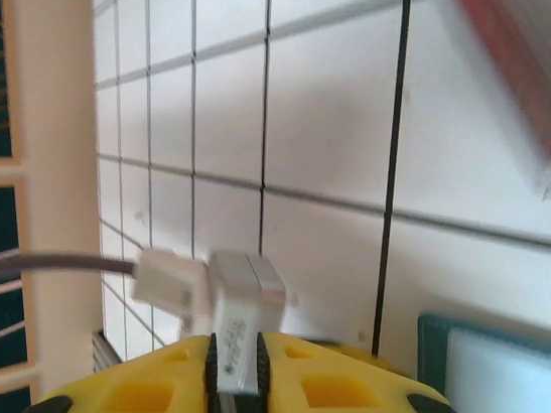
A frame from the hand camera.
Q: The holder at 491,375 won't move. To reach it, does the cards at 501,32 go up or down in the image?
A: down
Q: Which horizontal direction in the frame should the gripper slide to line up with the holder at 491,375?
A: right
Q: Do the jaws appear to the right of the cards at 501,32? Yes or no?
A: No
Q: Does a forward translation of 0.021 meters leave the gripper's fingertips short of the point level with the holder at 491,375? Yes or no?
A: Yes
